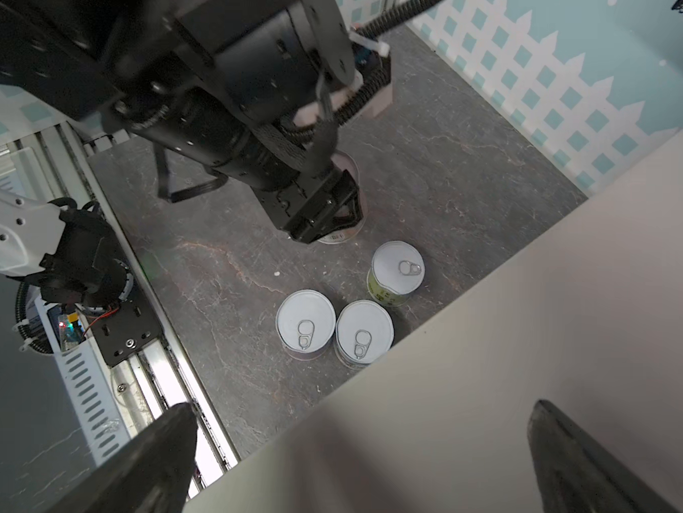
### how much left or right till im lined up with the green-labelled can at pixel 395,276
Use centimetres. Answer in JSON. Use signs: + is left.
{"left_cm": -5.0}

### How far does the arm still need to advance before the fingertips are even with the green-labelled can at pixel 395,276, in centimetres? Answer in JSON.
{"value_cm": 33.3}

